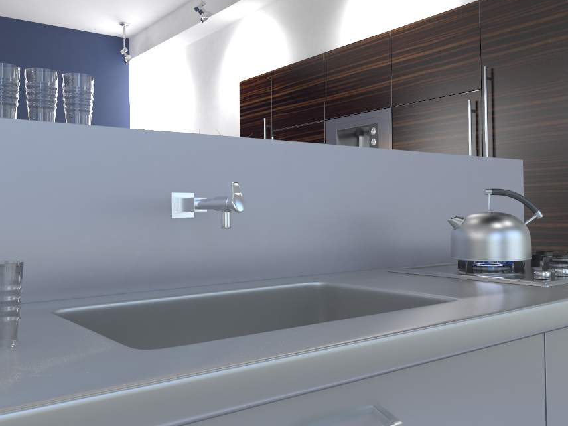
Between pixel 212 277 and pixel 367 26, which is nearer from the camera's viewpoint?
pixel 212 277

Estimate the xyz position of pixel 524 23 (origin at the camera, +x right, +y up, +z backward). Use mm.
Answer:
(1500, 1181, -3617)

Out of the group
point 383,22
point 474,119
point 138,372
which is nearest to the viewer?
point 138,372

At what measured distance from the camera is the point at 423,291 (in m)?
1.35

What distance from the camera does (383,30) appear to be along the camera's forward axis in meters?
4.67

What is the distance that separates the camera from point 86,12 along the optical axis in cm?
699

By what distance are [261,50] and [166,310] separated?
5067 mm

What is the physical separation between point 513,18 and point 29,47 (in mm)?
5910

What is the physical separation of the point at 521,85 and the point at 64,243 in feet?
10.4

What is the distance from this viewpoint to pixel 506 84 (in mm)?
3723

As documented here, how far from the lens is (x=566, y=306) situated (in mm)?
1194

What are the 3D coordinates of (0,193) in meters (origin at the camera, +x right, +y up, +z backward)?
(-0.59, 0.04, -1.24)

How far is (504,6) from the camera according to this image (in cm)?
372

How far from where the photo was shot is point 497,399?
1089mm

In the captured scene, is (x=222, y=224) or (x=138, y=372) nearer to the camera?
(x=138, y=372)

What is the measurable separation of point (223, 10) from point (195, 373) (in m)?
5.88

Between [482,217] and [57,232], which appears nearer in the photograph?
[57,232]

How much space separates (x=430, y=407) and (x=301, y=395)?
281 millimetres

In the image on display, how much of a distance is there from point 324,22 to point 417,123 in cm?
152

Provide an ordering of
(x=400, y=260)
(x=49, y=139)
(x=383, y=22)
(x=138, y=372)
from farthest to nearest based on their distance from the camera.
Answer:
(x=383, y=22)
(x=400, y=260)
(x=49, y=139)
(x=138, y=372)

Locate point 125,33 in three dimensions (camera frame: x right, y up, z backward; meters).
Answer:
(-2.10, 2.39, -7.83)

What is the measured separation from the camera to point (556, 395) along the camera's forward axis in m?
1.21

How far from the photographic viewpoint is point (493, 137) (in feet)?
12.5
